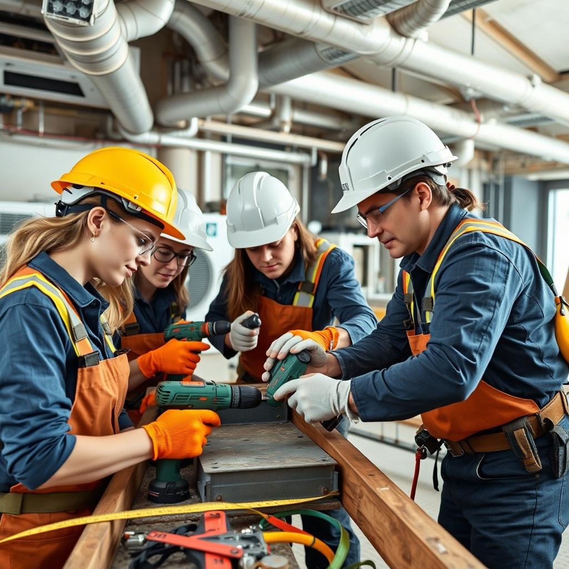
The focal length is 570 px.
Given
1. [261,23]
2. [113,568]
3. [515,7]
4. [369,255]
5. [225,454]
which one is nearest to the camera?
[113,568]

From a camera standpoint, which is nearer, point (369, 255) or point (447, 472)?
point (447, 472)

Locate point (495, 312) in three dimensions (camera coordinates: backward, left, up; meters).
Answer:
(-1.09, -0.41, -0.05)

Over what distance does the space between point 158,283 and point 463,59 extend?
7.77 ft

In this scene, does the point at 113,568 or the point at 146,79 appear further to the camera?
the point at 146,79

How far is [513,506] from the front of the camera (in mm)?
1214

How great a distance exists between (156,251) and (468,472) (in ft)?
4.01

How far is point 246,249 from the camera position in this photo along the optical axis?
212 cm

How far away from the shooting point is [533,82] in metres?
3.84

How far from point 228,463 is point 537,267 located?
30.8 inches

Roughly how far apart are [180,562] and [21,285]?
56 centimetres

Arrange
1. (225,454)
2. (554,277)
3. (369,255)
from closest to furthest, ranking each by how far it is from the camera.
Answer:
(225,454) → (369,255) → (554,277)

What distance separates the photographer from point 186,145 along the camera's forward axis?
4.39 m

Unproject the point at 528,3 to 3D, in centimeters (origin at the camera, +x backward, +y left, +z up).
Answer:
(-387, -166, 192)

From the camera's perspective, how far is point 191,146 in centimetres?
446

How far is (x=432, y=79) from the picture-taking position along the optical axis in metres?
3.59

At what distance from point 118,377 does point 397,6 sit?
2100 millimetres

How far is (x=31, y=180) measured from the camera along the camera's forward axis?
414cm

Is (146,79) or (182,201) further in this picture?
(146,79)

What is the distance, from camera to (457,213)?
4.26 ft

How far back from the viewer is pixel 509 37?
4.42m

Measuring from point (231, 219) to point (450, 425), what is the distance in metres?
1.16

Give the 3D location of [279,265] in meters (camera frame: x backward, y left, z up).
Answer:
(-2.05, 0.02, 0.07)
